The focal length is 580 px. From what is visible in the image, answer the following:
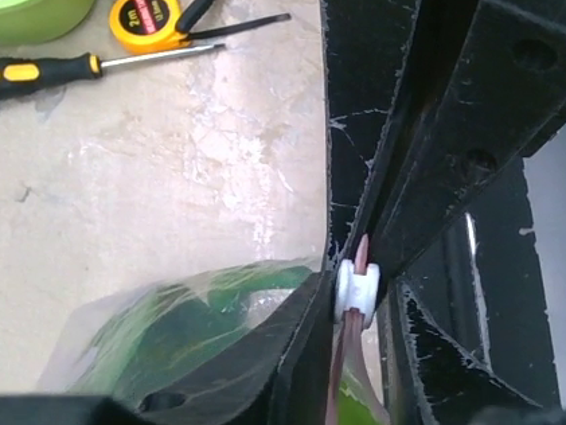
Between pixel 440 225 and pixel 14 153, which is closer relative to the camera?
pixel 440 225

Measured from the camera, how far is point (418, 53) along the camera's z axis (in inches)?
4.24

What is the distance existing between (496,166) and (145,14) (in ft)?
1.401

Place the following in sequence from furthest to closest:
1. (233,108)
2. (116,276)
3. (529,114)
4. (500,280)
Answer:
(233,108) → (116,276) → (500,280) → (529,114)

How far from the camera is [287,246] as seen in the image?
0.437m

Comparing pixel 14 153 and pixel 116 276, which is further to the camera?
pixel 14 153

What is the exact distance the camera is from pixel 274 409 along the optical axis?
7.2cm

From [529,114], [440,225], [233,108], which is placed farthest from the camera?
[233,108]

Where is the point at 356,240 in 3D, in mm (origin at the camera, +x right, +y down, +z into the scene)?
(19, 7, 143)

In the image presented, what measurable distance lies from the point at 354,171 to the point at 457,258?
30.5cm

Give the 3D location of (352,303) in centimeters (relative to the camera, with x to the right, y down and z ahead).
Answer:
(1.8, 2.3, 14.6)

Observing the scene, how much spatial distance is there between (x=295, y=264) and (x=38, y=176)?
206 mm

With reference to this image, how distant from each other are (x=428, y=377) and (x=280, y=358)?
0.92 inches

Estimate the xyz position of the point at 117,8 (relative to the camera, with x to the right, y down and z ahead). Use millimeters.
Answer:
(-130, -164, 490)

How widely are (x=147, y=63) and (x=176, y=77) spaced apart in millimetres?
27

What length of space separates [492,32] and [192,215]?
0.376m

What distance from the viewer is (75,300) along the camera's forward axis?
0.442m

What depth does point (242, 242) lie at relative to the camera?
442mm

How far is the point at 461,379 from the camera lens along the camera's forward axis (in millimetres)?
81

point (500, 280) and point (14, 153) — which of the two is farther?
point (14, 153)

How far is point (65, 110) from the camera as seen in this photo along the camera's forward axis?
0.489m

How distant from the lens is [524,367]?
38.6 centimetres

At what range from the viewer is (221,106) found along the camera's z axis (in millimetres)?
477
